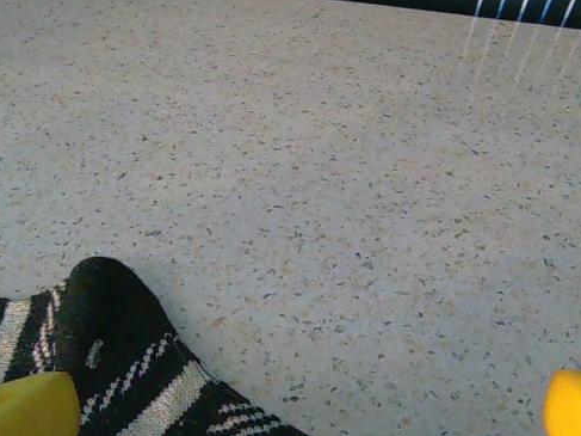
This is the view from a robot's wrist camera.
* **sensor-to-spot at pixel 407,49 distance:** 349 mm.
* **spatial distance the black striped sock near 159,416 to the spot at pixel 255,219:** 104 mm.
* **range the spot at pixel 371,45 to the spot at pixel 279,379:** 267 mm.
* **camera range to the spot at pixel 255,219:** 231 mm.
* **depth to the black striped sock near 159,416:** 154 mm.
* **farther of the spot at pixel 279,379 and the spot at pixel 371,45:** The spot at pixel 371,45.
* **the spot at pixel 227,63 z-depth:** 330 mm.
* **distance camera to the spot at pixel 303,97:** 304 mm.
